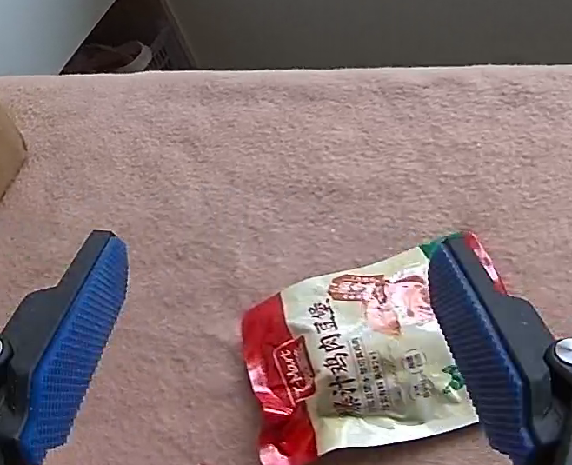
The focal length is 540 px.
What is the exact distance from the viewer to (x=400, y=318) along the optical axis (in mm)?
190

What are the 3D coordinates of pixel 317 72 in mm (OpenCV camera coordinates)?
(18, -87, 283)

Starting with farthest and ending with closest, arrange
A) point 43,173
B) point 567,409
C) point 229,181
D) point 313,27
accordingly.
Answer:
point 313,27, point 43,173, point 229,181, point 567,409

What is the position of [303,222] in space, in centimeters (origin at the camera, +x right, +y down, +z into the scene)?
(0.8, -0.5, 23.3)

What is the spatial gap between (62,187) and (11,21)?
1.186 feet

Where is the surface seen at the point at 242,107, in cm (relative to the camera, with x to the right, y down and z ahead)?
(-2.4, -6.7, 28.2)

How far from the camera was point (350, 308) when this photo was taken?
19.5cm

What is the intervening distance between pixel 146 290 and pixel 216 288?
0.112 ft

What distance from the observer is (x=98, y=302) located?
4.13 inches

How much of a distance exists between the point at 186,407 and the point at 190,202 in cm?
10.1

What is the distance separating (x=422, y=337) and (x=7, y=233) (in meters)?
0.226

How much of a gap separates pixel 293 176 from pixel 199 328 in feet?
0.271

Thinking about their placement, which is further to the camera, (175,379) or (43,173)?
(43,173)

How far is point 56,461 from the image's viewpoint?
194mm

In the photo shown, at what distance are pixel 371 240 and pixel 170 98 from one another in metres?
0.155

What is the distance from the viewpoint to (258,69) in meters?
0.886

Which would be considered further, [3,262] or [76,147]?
[76,147]

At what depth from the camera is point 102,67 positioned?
0.786m

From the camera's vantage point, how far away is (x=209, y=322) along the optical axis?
0.714ft

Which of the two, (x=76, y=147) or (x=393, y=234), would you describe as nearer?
(x=393, y=234)

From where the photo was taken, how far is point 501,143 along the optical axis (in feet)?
0.737

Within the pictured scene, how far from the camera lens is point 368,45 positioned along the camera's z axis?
30.66 inches

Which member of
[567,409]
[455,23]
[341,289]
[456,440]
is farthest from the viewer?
[455,23]
